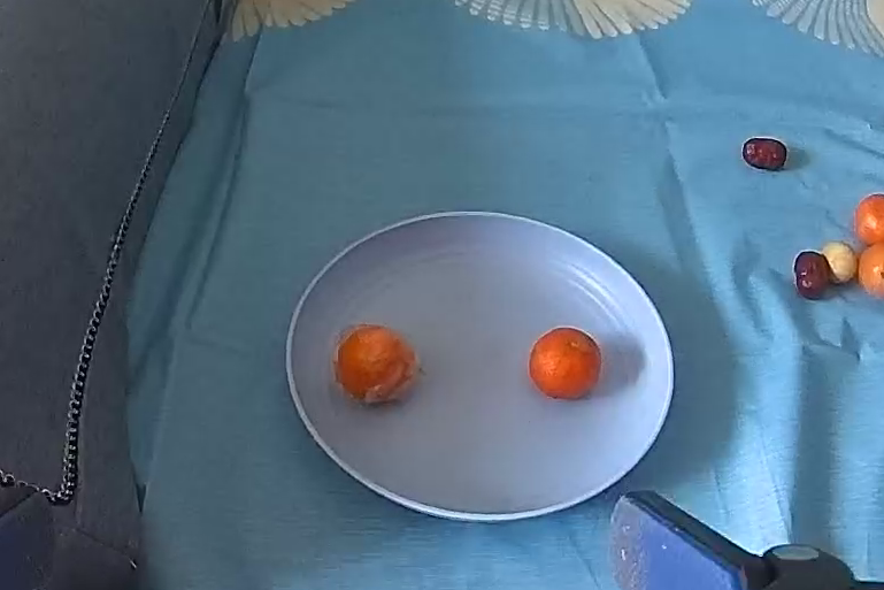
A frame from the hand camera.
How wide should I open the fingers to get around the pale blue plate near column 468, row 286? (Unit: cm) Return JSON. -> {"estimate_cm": 19.6}
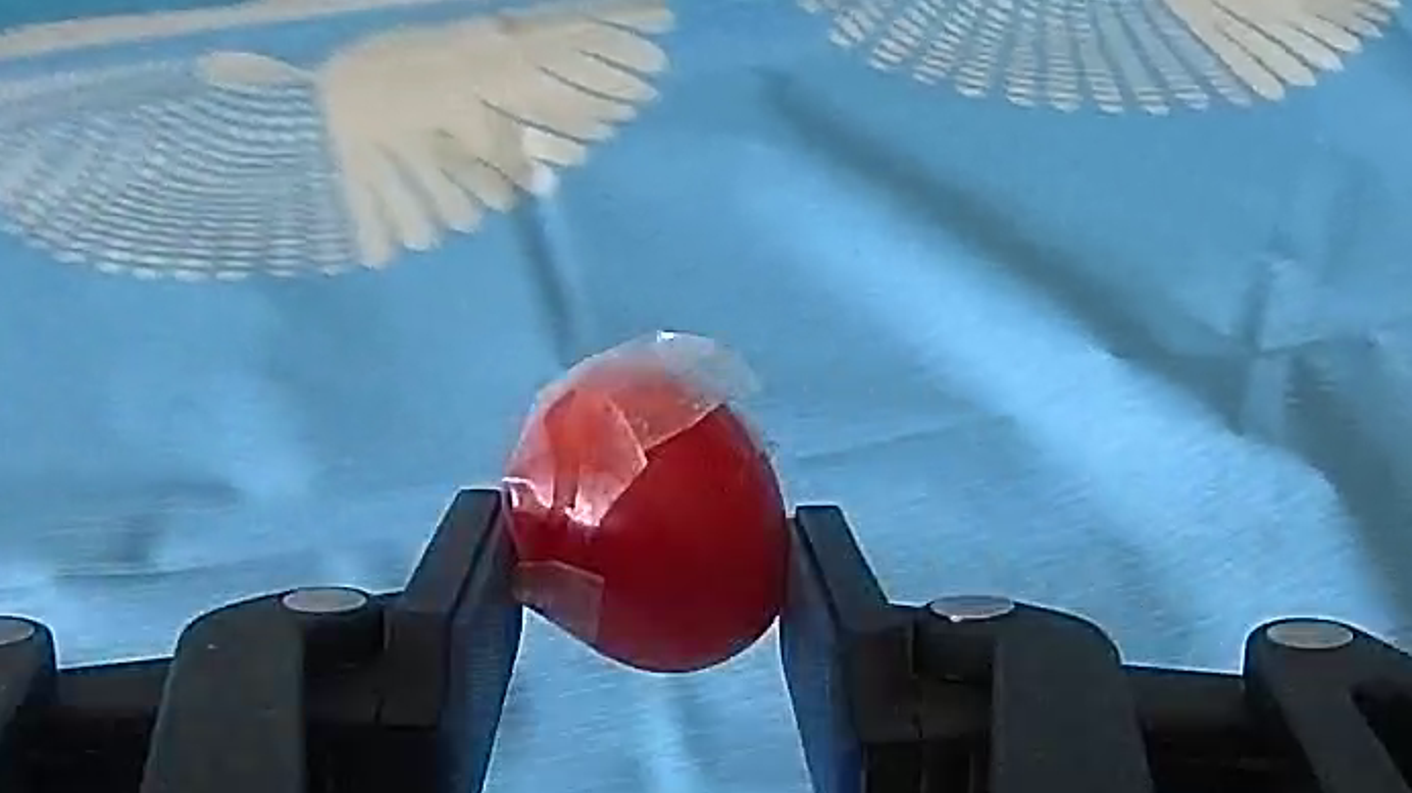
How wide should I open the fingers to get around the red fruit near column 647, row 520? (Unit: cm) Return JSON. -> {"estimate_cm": 2.4}
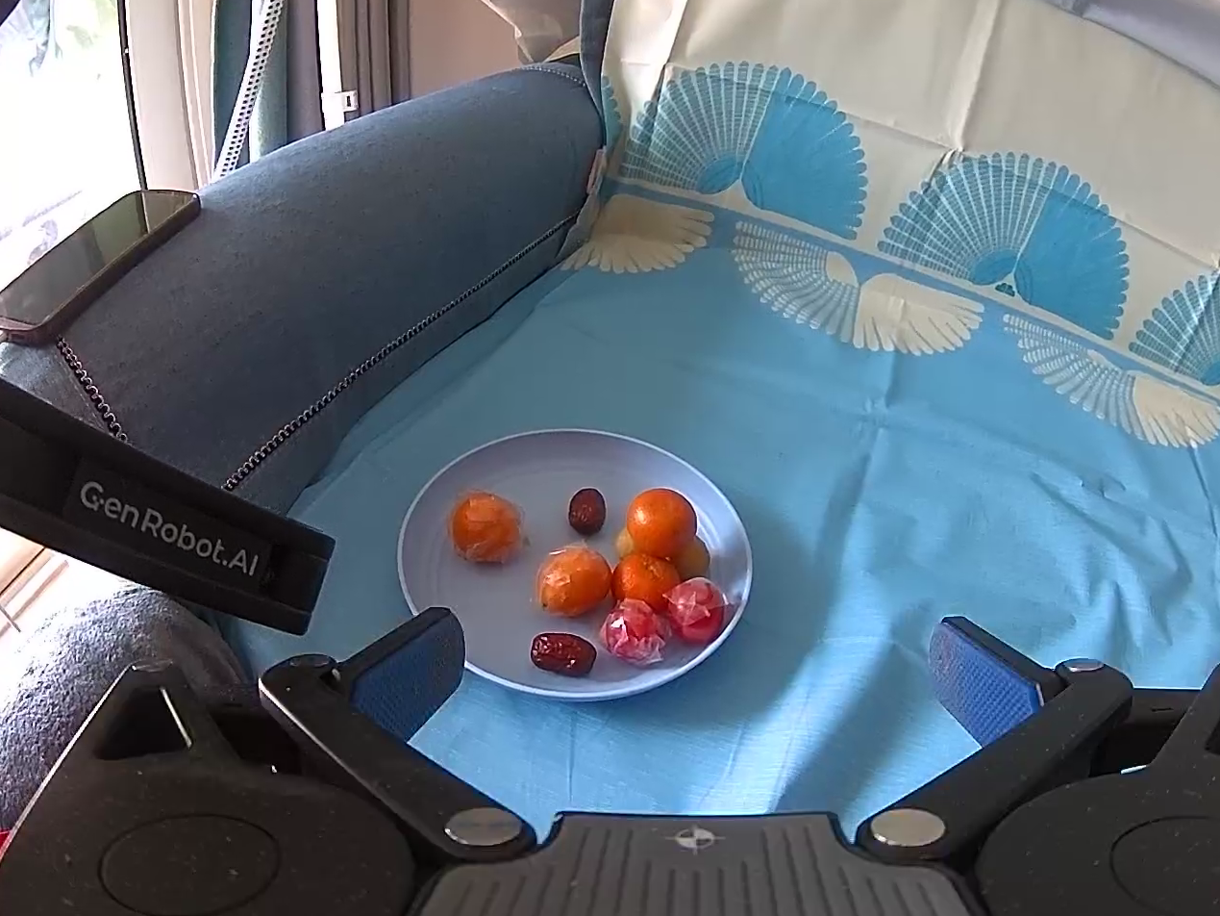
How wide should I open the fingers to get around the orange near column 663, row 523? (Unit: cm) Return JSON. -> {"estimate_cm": 3.8}
